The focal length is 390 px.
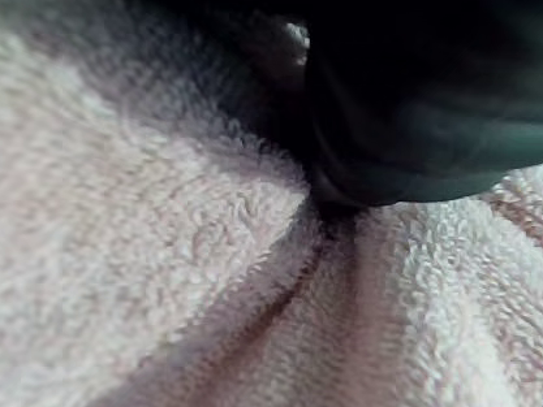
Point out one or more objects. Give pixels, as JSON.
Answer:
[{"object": "terry cloth", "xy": [158, 298]}]

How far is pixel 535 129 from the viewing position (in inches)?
2.93

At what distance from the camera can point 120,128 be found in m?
0.084

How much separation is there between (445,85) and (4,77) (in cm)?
8.4

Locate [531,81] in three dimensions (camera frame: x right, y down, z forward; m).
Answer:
(0.047, -0.022, 0.064)

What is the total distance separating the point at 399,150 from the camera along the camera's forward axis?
0.072m

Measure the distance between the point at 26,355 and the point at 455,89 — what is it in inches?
3.70

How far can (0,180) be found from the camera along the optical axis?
3.21 inches

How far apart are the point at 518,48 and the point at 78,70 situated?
0.084 metres

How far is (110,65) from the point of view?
0.086 metres

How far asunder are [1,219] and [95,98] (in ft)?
0.095

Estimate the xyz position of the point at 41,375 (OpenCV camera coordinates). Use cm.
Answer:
(-4.4, 3.3, 8.3)

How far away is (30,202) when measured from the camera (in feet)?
0.273

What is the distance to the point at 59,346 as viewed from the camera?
8.4cm

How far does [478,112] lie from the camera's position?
0.229ft
